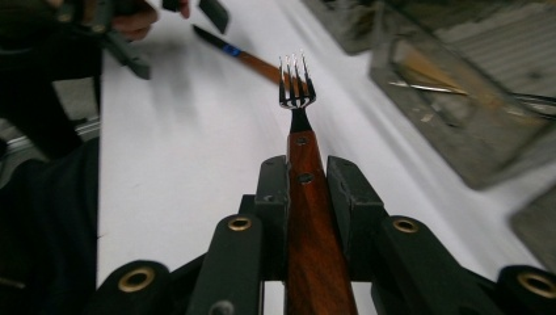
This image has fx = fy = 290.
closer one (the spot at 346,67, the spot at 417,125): spot at 417,125
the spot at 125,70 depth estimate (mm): 336
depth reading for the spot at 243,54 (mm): 310
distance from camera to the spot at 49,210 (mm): 298
